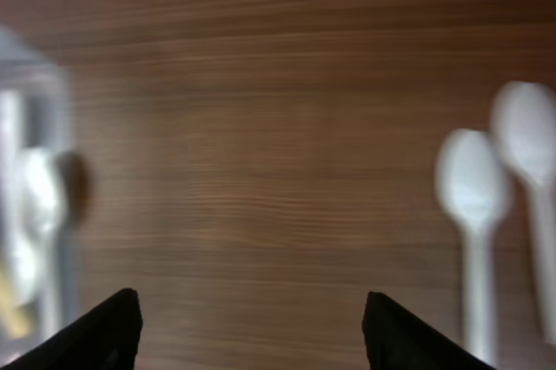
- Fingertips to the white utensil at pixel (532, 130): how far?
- 221 mm
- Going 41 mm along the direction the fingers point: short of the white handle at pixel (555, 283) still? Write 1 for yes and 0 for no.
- 1
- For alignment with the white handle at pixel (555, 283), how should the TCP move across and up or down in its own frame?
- Right: 192 mm, down: 73 mm
